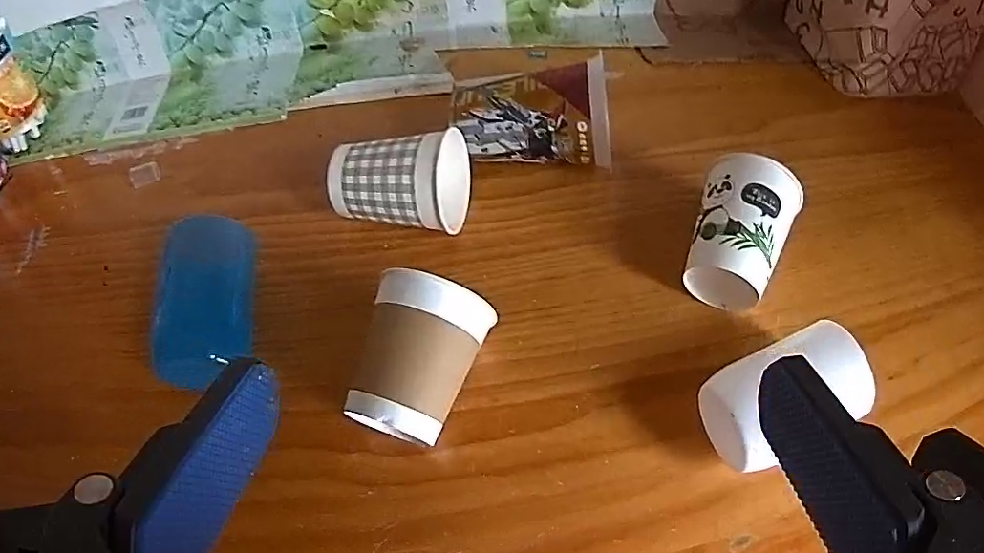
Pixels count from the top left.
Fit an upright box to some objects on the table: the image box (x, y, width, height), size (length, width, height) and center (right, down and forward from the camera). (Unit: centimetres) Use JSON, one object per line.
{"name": "brown paper cup", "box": [344, 268, 154, 178], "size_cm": [8.0, 6.0, 6.8], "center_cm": [-3.9, 5.4, 31.8]}
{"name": "white cup", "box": [683, 153, 121, 158], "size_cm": [8.0, 6.2, 6.6], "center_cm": [15.9, -2.1, 35.7]}
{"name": "checkered paper cup", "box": [327, 127, 143, 108], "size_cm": [9.3, 5.4, 6.8], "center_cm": [-6.3, -5.2, 38.7]}

